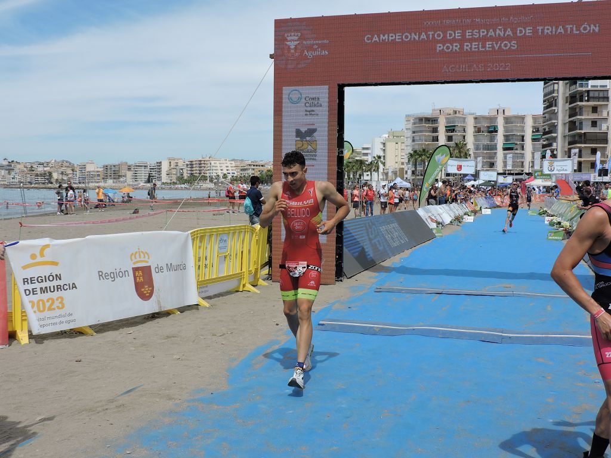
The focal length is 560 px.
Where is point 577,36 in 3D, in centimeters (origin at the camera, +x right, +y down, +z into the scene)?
(464, -330, 952)

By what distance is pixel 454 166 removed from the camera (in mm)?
48406

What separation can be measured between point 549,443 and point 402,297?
5684mm

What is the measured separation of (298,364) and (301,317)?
1.45 feet

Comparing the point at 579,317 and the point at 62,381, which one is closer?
the point at 62,381

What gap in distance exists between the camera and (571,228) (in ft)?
65.5

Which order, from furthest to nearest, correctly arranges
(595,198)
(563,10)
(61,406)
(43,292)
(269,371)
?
(595,198) → (563,10) → (43,292) → (269,371) → (61,406)

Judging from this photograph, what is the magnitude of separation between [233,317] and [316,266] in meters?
3.09

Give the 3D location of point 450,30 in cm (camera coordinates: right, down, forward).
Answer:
(260, -356, 996)

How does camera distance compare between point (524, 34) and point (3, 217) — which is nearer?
point (524, 34)

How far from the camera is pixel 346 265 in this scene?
11844 mm

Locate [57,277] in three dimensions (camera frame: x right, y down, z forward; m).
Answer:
(-2.97, 0.58, 6.69)

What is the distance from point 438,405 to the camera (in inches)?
178

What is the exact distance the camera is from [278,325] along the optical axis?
7469mm

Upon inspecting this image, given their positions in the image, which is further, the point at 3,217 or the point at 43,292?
the point at 3,217

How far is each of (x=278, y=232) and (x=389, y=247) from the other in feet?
18.2

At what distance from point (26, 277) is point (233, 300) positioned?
3501 mm

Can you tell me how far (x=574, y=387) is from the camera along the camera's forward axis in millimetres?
4953

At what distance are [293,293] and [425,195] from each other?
16776mm

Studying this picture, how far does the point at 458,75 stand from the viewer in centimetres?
998

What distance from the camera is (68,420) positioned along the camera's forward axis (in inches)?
168

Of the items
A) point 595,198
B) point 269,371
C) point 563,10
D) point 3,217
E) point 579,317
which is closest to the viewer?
point 269,371

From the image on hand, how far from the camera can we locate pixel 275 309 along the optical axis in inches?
336
